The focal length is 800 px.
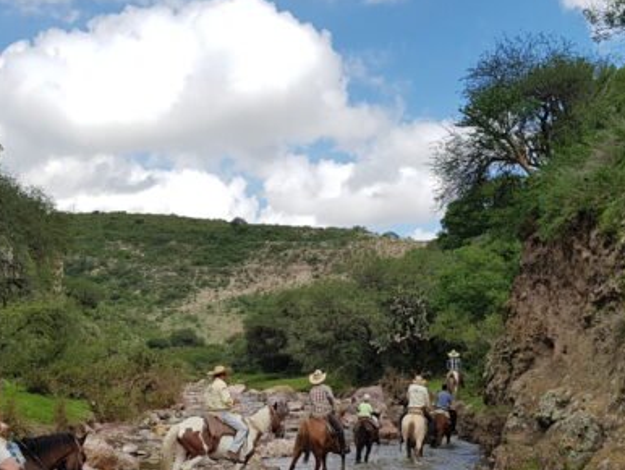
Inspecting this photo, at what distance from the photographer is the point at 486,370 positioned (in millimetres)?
26795

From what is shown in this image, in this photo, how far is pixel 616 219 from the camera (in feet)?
66.0

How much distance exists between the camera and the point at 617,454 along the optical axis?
12.8 metres

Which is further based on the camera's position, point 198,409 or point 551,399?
point 198,409

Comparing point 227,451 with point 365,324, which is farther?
point 365,324

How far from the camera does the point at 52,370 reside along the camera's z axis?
31160 mm

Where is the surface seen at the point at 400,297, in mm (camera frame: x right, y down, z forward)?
(5737, 4064, 51812)

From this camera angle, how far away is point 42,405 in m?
27.5

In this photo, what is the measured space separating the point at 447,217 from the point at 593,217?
3756 centimetres

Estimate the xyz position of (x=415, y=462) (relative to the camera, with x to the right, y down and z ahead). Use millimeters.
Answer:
(2817, 6231, 21600)

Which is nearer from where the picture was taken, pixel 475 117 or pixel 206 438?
pixel 206 438

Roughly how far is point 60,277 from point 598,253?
48.9 m

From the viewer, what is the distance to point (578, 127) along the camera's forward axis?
4070 cm

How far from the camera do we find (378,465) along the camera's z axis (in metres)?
21.5

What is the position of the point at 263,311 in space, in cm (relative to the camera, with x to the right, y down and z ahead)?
(-438, 686, 7090)

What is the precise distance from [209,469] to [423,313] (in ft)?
101

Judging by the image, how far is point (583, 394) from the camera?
1698 centimetres

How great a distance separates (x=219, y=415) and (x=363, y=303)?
3743 centimetres

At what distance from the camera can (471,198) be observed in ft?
173

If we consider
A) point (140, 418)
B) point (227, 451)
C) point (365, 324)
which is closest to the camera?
point (227, 451)

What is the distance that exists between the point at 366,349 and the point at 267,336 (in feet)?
61.8

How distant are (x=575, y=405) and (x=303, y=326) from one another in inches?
1621

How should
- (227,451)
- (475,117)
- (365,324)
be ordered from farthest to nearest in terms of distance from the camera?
(365,324), (475,117), (227,451)
